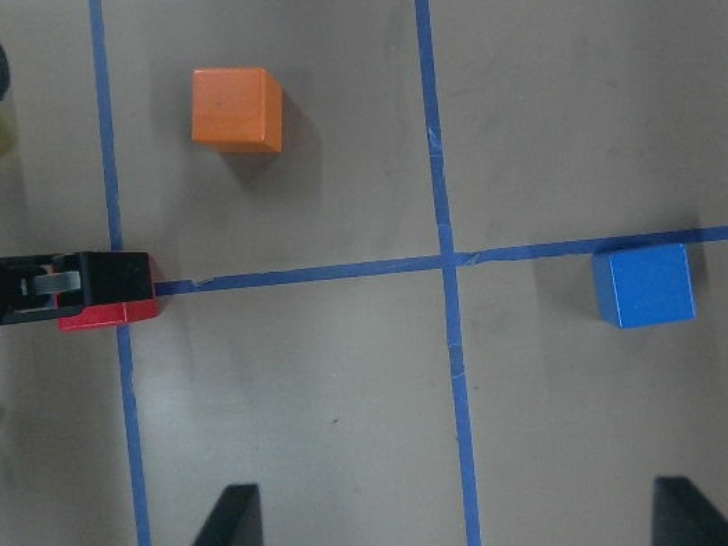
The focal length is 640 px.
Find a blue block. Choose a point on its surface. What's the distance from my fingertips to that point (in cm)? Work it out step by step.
Where the fingertips would meet: at (452, 495), depth: about 16.0 cm
Blue block: at (644, 284), depth: about 41.4 cm
Forward = object depth - fingertip depth = 41.4 - 16.0 = 25.4 cm
Right of the fingertips: about 14.1 cm
Down from the fingertips: about -4.4 cm
Total distance = sqrt(forward^2 + right^2 + down^2) = sqrt(25.4^2 + 14.1^2 + (-4.4)^2) = 29.4 cm
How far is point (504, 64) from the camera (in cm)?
46.6
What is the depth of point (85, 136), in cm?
48.3
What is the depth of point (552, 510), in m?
0.467
